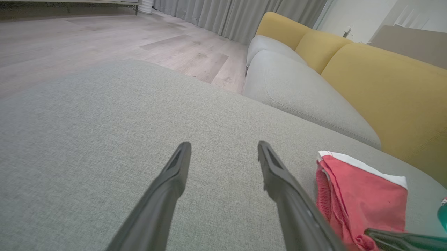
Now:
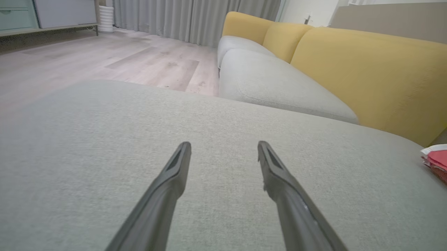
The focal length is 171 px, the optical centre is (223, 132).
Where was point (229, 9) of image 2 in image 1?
[268, 9]
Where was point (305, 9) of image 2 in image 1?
[347, 22]
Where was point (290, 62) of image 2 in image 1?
[320, 73]
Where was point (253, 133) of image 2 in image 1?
[278, 139]
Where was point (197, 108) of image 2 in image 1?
[228, 105]
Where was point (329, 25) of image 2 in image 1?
[369, 43]
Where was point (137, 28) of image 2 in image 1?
[174, 14]
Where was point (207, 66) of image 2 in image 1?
[235, 62]
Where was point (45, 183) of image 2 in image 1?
[93, 148]
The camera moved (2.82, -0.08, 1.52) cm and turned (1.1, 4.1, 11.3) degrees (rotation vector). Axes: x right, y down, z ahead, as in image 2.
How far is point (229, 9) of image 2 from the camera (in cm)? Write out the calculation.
Same point in image 1: (268, 9)
Lens distortion: small
Without the rotation = (268, 9) rotated by (-1.1, -4.1, -11.3) degrees = (231, 10)
Parallax in x = 231 - 229 = 2 px, too small to triangulate
Estimated depth ≈ 313.2 cm
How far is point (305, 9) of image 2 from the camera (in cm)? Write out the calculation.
Same point in image 1: (347, 22)
Lens distortion: too large to triangulate
Estimated depth ≈ 208.4 cm
